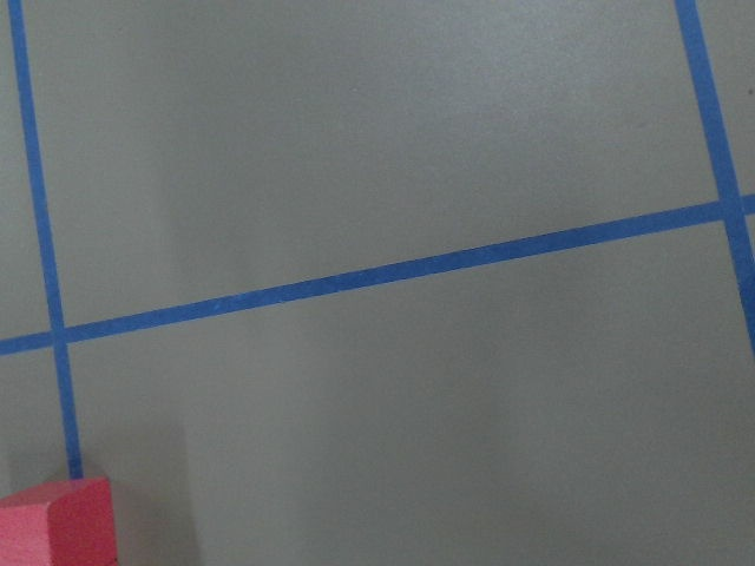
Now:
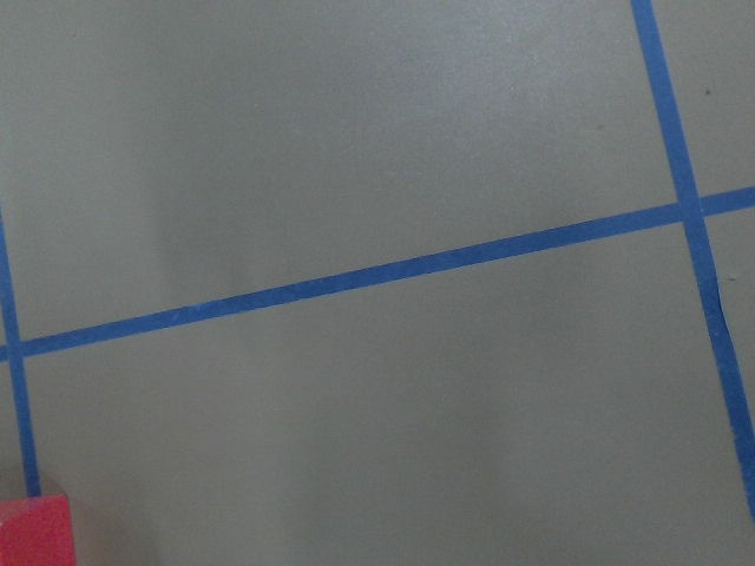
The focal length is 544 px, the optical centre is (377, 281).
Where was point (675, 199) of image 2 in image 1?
[716, 198]
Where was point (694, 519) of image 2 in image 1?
[728, 515]
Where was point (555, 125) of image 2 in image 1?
[596, 123]
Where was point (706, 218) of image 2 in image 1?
[746, 217]
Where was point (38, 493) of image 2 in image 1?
[80, 475]
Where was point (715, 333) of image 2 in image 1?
[753, 331]
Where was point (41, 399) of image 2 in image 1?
[84, 383]
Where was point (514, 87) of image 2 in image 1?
[556, 85]
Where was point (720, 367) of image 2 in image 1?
out of view
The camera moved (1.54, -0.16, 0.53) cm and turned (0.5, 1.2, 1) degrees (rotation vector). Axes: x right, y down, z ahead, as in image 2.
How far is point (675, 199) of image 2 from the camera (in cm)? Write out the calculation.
Same point in image 1: (716, 198)
Lens distortion: small
Corrected for the turn = (716, 198) rotated by (-0.5, -1.2, -1) degrees = (699, 198)
Shift in x = 699 − 675 = 24 px
Pixels from centre = 699 − 377 = 322 px
Depth = (focal length × move right − pixels from centre × move ahead) / shift = (544 × 1.54 − 322 × 0.53) / 24 = (837.76 − 170.66) / 24 = 667.1 / 24 = 27.8 cm
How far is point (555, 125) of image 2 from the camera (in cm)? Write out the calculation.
Same point in image 1: (596, 123)
Lens distortion: small
Corrected for the turn = (596, 123) rotated by (-0.5, -1.2, -1) degrees = (580, 126)
Shift in x = 580 − 555 = 25 px
Pixels from centre = 580 − 377 = 203 px
Depth = (focal length × move right − pixels from centre × move ahead) / shift = (544 × 1.54 − 203 × 0.53) / 25 = (837.76 − 107.59) / 25 = 730.17 / 25 = 29.2 cm
